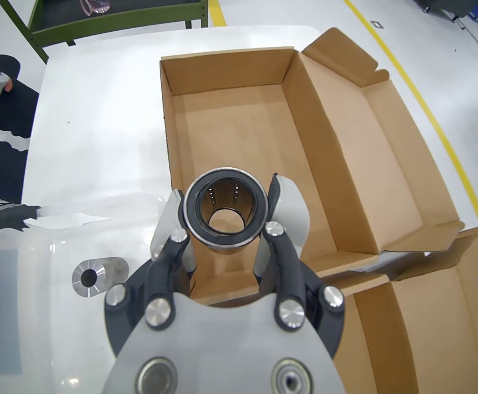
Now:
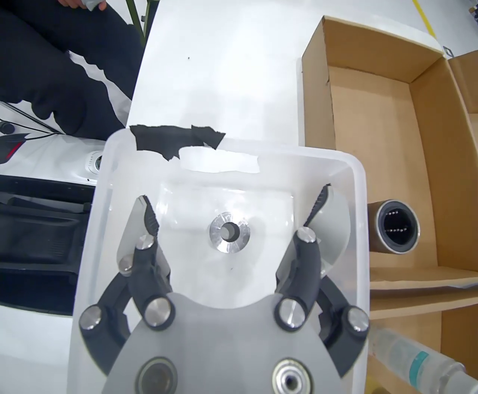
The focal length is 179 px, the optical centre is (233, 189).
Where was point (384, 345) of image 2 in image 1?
hidden
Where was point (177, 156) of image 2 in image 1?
[25, 226]
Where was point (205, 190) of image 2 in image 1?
[90, 239]
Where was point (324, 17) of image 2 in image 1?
[161, 58]
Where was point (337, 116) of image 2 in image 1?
[208, 137]
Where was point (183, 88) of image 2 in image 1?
[64, 151]
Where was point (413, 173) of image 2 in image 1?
[293, 168]
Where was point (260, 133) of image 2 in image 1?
[137, 173]
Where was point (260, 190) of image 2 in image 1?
[141, 226]
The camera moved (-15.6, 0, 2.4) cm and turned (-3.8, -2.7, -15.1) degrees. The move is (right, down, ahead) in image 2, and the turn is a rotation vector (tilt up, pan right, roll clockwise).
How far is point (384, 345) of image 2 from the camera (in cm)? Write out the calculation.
Match in image 1: hidden, so can't triangulate
Depth ≈ 16.4 cm
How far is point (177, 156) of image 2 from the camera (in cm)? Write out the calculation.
Match in image 1: (25, 226)
Lens distortion: too large to triangulate
Depth ≈ 15.0 cm
